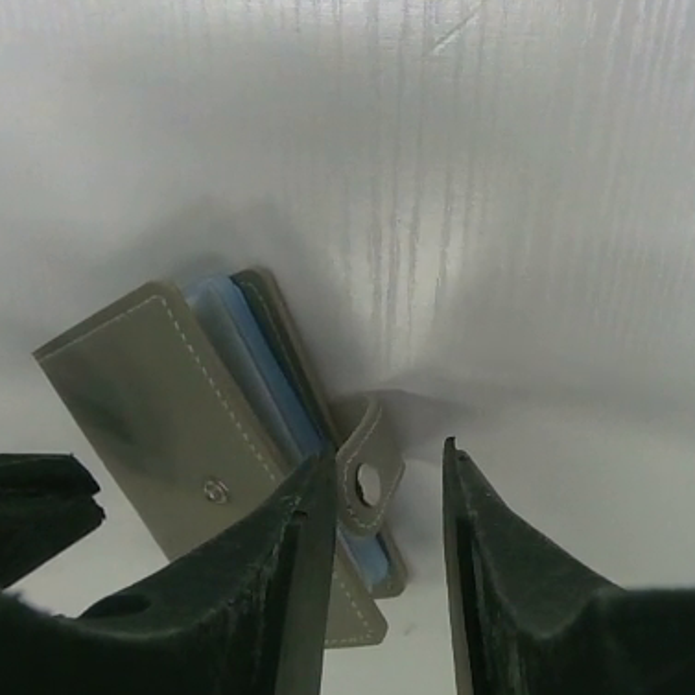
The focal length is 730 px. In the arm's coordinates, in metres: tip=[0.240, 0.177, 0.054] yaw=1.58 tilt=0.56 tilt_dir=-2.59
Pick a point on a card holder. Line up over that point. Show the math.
Card holder: pixel (144, 376)
Going straight down, the gripper lands at: (444, 388)
Offset right in the picture ≈ -0.065 m
Offset up in the picture ≈ 0.008 m
Picture right, in the arm's axes = (cos(yaw), sin(yaw)) = (cos(1.58), sin(1.58)) = (-0.009, 1.000)
Picture up, in the arm's axes = (-sin(yaw), cos(yaw)) = (-1.000, -0.009)
Move = offset right * picture right + offset up * picture up = -0.065 * (-0.009, 1.000) + 0.008 * (-1.000, -0.009) = (-0.007, -0.065) m
Goal = tip + move = (0.240, 0.177) + (-0.007, -0.065) = (0.233, 0.112) m
Distance to move = sqrt((-0.007)^2 + (-0.065)^2) = 0.065 m
Lined up to begin with (within 0.02 m)? 0.065 >= 0.02, so no
